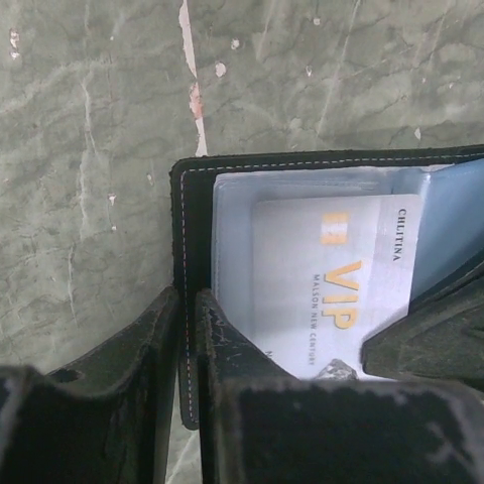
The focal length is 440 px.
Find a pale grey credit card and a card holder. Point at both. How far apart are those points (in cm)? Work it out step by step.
Pale grey credit card: at (335, 244), depth ≈ 15.3 cm
Card holder: at (411, 163), depth ≈ 15.7 cm
Gap across the image ≈ 4.1 cm
Depth gap = 15.7 - 15.3 = 0.4 cm
Total distance = √(gap across the image² + depth gap²) = √(4.1² + 0.4²) = 4.1 cm
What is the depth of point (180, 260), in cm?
14.7
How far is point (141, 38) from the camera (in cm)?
12.6
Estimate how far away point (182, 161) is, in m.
0.139
